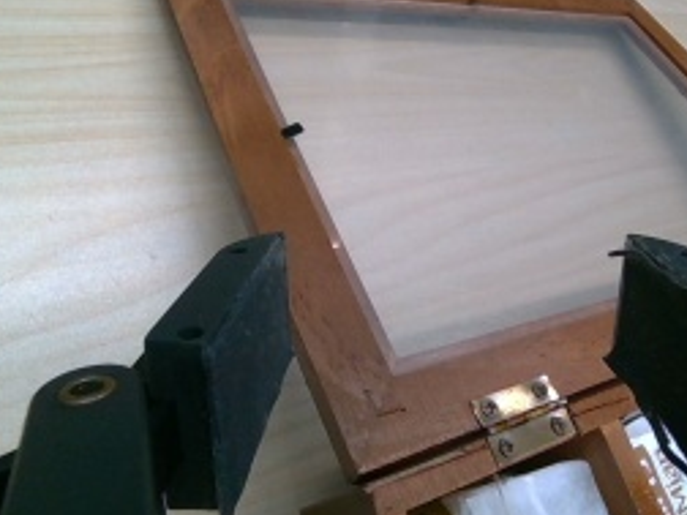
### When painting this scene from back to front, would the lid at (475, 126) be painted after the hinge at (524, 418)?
no

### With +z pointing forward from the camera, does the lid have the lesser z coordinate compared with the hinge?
no

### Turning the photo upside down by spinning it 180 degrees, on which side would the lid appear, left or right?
left

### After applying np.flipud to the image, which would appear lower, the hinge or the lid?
the lid

